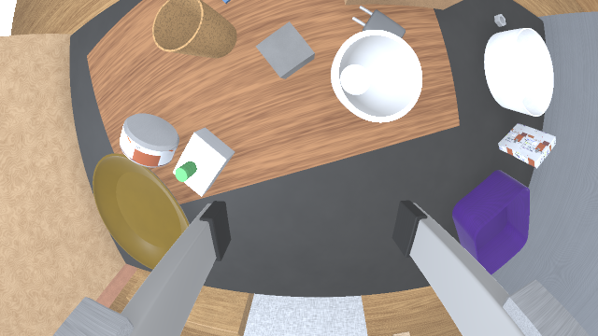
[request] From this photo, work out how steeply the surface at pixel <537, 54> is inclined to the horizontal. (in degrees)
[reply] around 89 degrees
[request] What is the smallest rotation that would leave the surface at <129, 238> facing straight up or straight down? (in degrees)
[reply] around 34 degrees
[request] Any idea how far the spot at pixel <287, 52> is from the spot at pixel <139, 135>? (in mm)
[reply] around 197 mm
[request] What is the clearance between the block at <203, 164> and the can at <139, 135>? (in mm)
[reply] around 10 mm
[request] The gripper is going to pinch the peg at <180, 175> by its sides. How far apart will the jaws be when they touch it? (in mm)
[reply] around 19 mm
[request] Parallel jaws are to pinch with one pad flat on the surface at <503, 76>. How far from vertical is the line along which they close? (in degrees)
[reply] around 89 degrees
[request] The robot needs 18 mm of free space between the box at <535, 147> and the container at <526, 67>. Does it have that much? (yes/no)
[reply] yes
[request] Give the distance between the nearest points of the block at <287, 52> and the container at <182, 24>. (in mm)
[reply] around 39 mm
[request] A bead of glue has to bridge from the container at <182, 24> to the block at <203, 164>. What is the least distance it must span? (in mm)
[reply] around 95 mm
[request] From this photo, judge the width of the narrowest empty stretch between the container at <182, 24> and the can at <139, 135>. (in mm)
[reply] around 110 mm
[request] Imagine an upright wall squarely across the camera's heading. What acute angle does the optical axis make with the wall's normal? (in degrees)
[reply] around 68 degrees
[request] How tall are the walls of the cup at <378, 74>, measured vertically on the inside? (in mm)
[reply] around 100 mm
